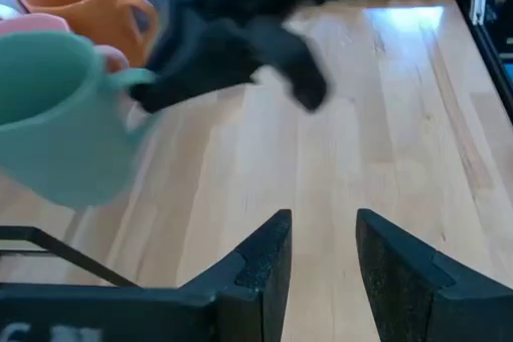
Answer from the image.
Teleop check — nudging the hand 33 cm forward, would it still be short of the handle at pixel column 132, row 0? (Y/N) N
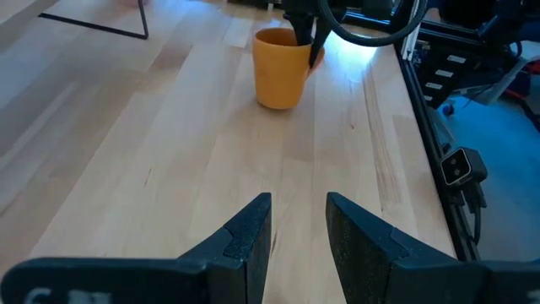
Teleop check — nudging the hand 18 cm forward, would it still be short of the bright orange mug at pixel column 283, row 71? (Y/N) Y
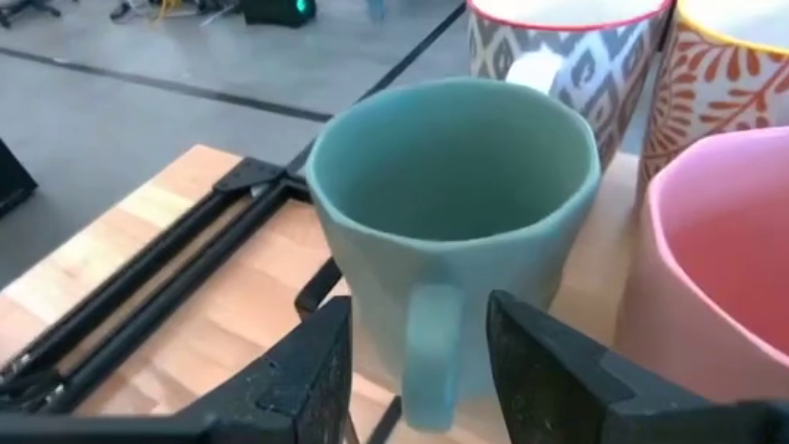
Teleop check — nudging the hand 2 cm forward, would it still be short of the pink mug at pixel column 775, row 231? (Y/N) Y
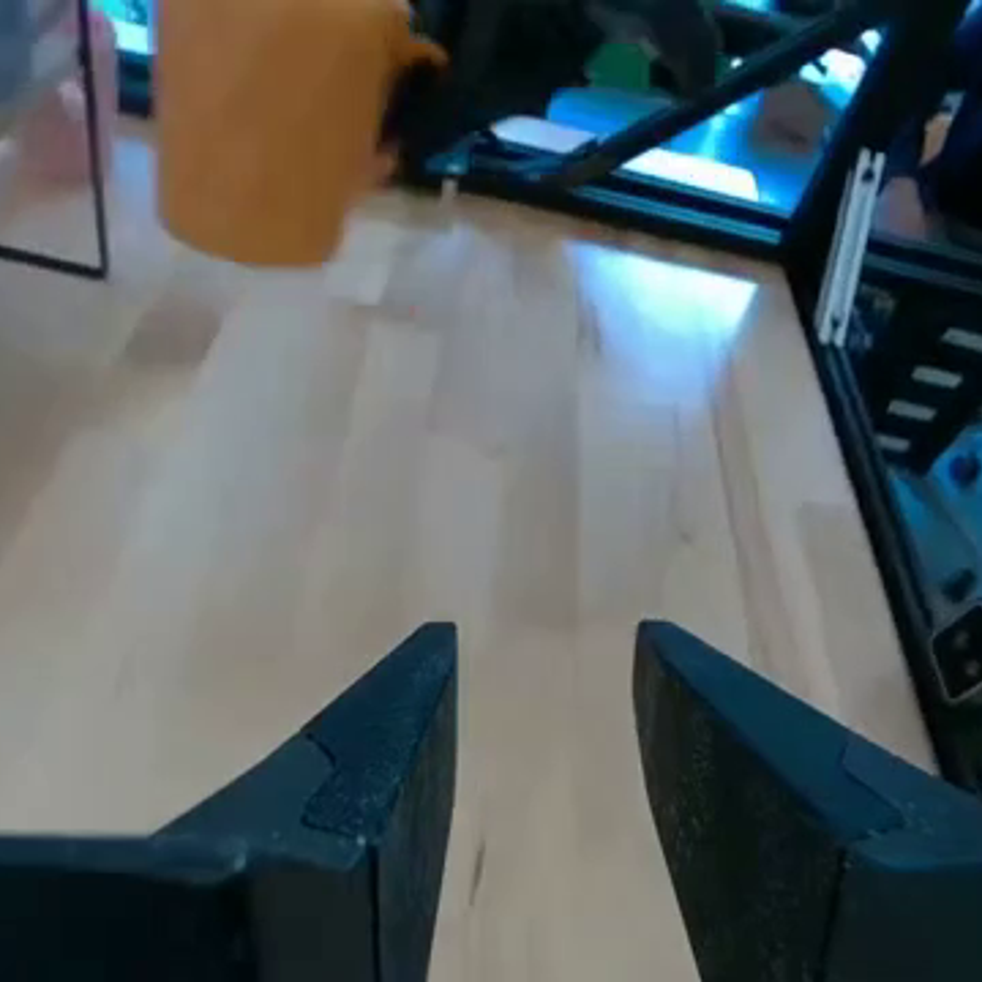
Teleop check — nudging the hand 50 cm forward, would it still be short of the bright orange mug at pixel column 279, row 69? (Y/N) N
